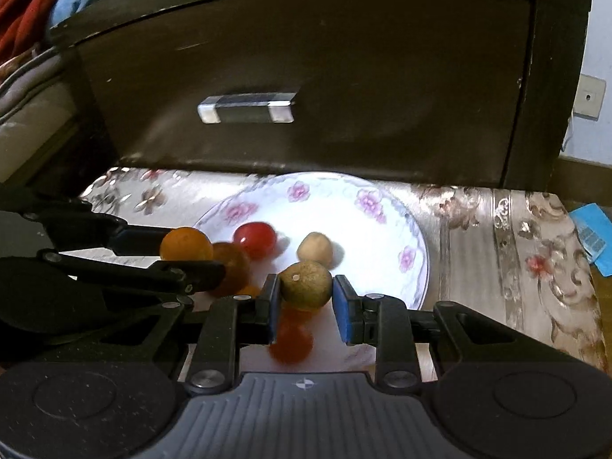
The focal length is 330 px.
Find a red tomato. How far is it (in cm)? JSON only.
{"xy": [255, 238], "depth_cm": 23.9}
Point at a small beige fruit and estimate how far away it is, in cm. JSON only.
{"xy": [314, 247], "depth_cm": 22.3}
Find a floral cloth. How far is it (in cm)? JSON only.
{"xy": [526, 245], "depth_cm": 21.7}
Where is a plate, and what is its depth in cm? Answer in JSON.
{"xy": [393, 218], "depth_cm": 23.1}
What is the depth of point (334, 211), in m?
0.265
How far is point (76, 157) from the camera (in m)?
0.380
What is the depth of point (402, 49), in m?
0.208
